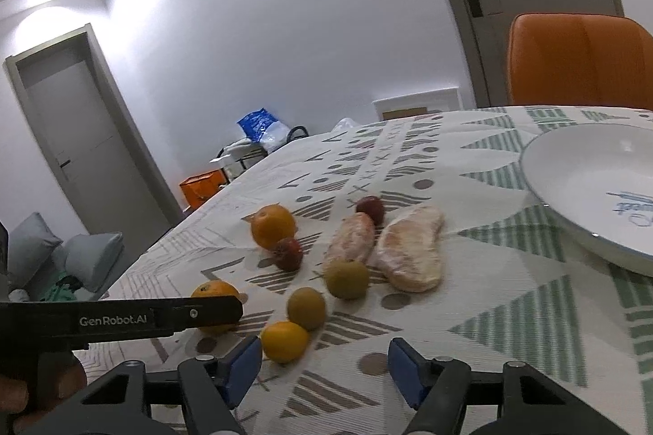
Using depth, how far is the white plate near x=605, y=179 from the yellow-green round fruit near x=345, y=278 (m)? 0.234 m
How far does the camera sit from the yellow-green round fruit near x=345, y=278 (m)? 0.206 m
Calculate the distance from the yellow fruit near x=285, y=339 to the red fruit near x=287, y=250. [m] 0.091 m
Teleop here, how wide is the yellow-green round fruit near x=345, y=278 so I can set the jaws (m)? 0.028 m
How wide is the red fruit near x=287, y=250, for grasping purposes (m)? 0.023 m
